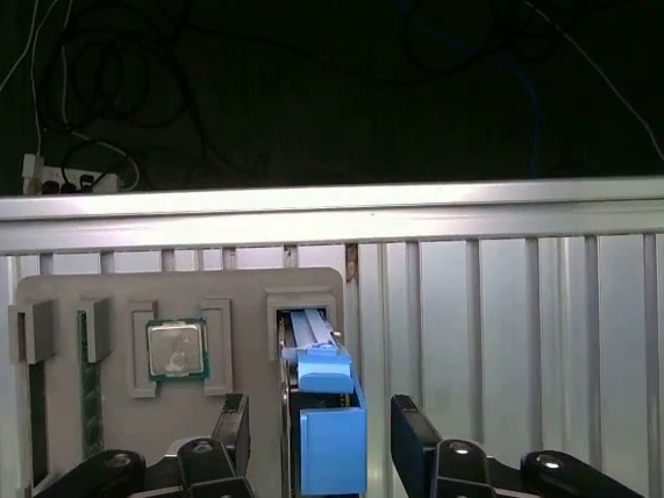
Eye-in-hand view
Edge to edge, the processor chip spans 4 cm.
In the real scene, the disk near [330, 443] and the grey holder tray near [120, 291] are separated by 19 cm, point to point.
